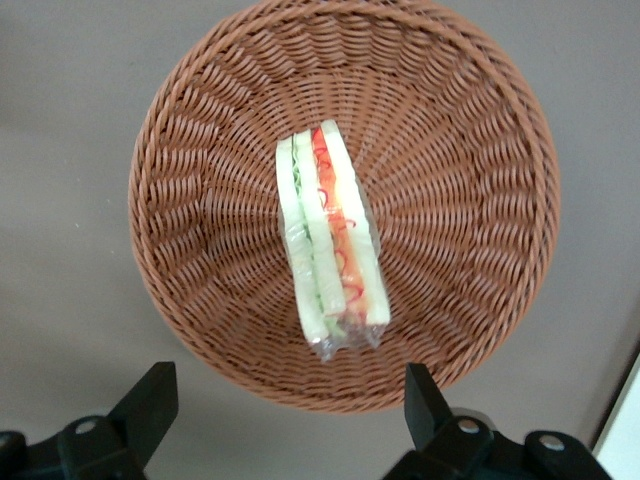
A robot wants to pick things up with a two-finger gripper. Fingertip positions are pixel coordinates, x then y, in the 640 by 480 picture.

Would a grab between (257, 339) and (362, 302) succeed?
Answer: No

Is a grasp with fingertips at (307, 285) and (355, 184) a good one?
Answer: No

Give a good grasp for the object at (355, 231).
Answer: [[266, 248], [387, 206]]

